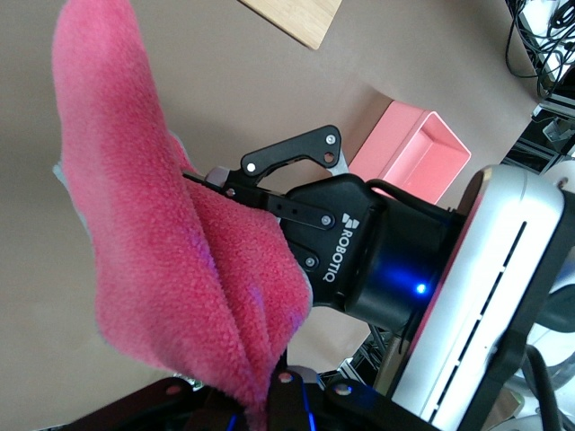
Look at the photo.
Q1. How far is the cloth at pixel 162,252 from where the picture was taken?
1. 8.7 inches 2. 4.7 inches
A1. 2

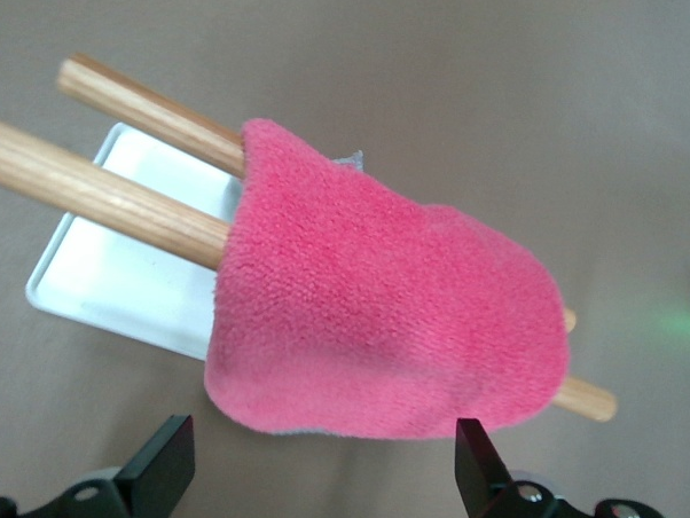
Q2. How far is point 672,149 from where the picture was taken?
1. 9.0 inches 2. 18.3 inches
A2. 2

